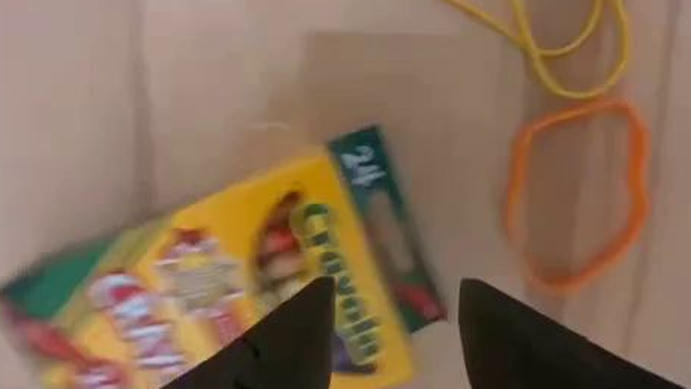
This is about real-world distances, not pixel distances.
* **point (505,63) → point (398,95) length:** 3 cm.
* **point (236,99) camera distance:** 15 cm.
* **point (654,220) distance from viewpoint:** 16 cm.
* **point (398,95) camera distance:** 15 cm.
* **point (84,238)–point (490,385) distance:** 13 cm.
